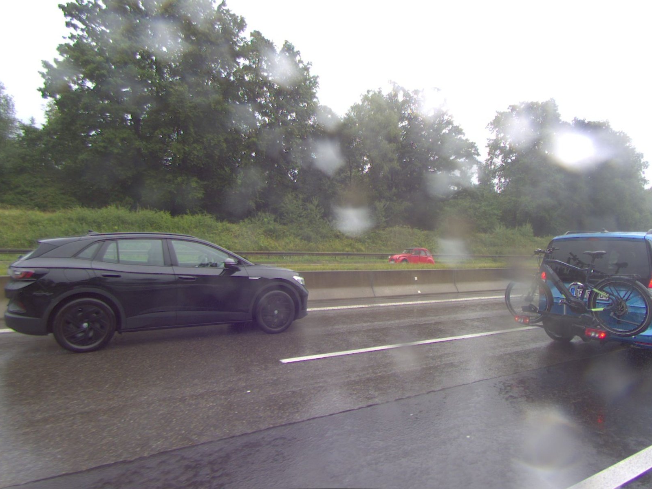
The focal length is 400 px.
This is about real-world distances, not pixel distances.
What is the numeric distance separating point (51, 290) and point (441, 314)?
36.1ft

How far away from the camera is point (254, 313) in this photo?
6673 mm

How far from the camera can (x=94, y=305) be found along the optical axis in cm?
556

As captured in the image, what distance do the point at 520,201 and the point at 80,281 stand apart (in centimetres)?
7307

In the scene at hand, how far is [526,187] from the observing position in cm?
6981

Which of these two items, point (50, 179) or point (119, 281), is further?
point (50, 179)

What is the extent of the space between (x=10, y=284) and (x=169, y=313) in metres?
1.90

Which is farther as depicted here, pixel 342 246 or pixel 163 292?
pixel 342 246

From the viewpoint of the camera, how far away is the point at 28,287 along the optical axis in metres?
5.23

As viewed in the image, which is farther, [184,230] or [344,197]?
[344,197]

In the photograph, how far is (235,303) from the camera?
257 inches

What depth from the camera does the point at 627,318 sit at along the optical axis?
14.6 feet

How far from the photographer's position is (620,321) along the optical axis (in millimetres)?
4631

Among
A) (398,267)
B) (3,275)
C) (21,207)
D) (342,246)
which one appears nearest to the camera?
(3,275)

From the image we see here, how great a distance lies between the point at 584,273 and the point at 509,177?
77361 mm

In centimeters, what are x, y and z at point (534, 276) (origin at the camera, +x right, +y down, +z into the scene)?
(301, 44, 571)

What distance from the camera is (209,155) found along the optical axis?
138 feet

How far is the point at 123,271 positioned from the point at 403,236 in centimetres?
4320

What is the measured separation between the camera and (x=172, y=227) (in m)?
34.7

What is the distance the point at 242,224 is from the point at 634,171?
77.9 metres

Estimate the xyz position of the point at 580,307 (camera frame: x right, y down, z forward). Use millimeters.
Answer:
(3195, 755, 4937)

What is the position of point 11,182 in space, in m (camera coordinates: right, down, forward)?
(-29.20, -5.50, 38.17)

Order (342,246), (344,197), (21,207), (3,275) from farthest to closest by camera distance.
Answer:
(344,197) → (342,246) → (21,207) → (3,275)
